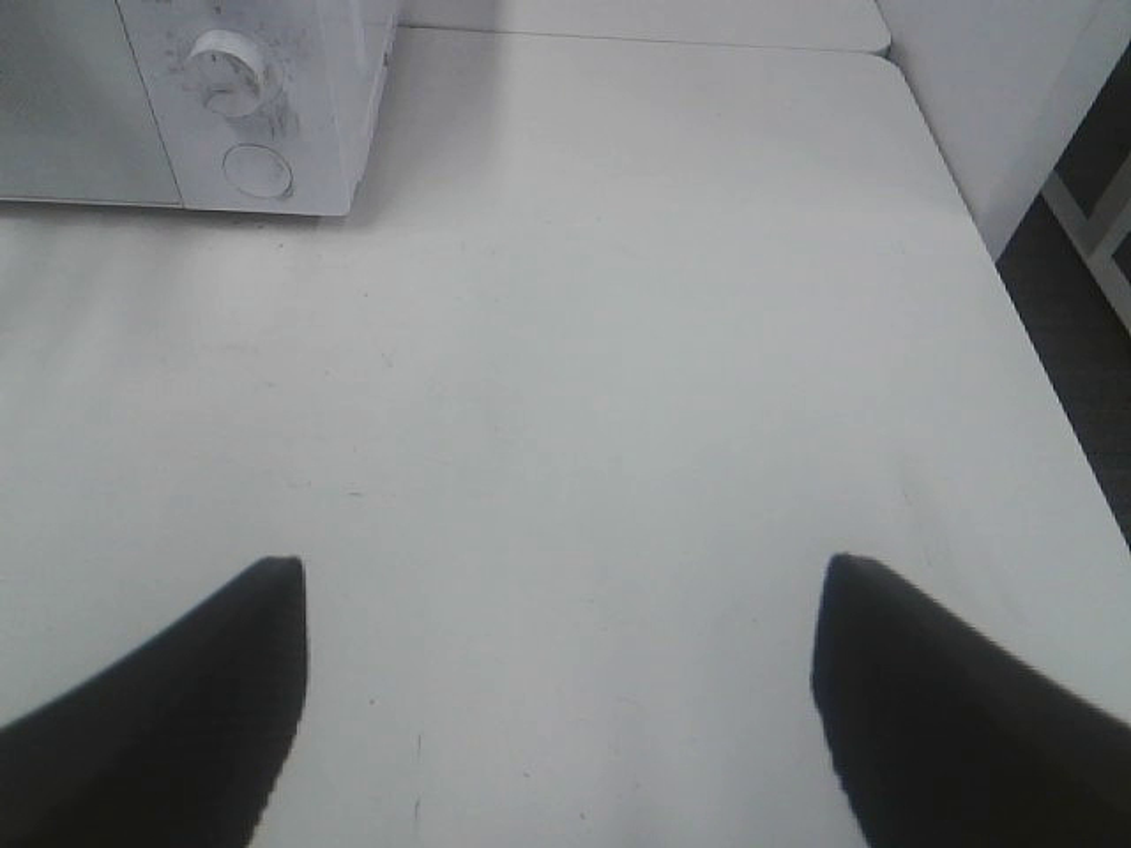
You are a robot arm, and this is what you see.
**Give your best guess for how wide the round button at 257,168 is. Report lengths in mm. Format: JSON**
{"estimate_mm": 36}

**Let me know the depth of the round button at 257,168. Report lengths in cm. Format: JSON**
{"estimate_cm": 48.2}

